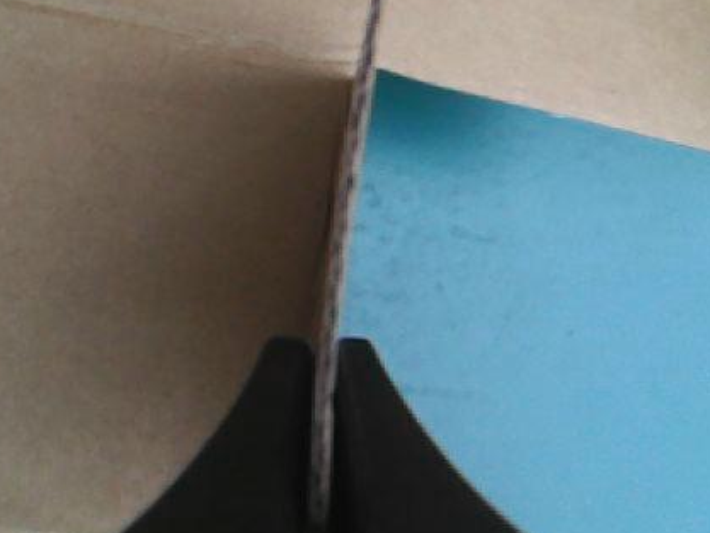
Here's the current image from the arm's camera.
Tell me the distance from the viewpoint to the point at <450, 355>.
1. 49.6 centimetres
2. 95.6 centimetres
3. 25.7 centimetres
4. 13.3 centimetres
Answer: 3.
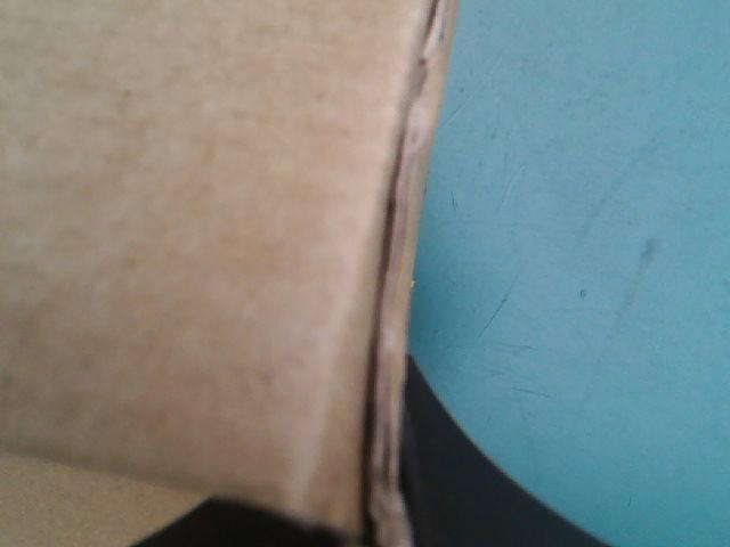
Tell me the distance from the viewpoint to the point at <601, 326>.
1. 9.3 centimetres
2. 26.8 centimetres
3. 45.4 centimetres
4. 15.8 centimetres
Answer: 2.
